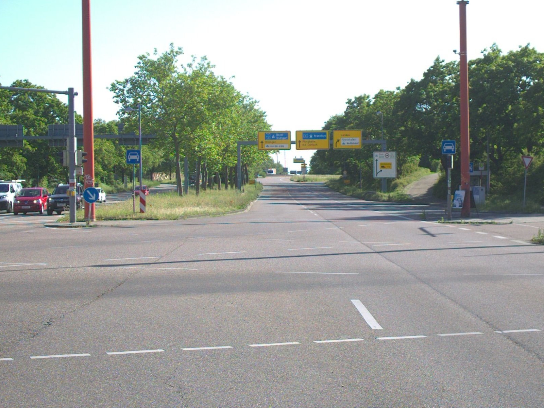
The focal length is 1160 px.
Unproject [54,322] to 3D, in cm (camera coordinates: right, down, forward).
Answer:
(-243, 131, 1297)

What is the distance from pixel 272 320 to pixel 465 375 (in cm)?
413

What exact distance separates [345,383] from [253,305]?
19.0 ft

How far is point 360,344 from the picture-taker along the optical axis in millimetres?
11454

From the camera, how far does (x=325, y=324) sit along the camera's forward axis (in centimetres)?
1300

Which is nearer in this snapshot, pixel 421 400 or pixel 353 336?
pixel 421 400

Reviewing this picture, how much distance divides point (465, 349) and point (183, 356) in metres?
2.72

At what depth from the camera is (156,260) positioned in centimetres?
2309

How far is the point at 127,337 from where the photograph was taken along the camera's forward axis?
11803 mm

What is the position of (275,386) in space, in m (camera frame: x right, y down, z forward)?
(0.03, 1.41, 9.07)

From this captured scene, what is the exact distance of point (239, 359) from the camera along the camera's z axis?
1053 centimetres

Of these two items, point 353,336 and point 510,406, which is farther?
point 353,336

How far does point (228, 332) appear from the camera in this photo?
12253 millimetres

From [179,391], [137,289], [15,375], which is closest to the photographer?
[179,391]

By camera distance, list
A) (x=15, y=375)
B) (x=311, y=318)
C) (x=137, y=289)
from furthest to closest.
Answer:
(x=137, y=289)
(x=311, y=318)
(x=15, y=375)

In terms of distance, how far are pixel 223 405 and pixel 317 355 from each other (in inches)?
102

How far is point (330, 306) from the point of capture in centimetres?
1495

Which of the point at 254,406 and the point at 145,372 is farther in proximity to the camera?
the point at 145,372

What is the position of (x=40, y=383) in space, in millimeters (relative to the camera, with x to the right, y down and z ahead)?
(-1847, 1423, 9283)

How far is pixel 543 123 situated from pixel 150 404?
223 feet

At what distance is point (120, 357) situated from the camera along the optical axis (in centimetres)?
1071

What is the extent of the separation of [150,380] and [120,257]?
15.0m

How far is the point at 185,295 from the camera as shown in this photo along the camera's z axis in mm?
16092
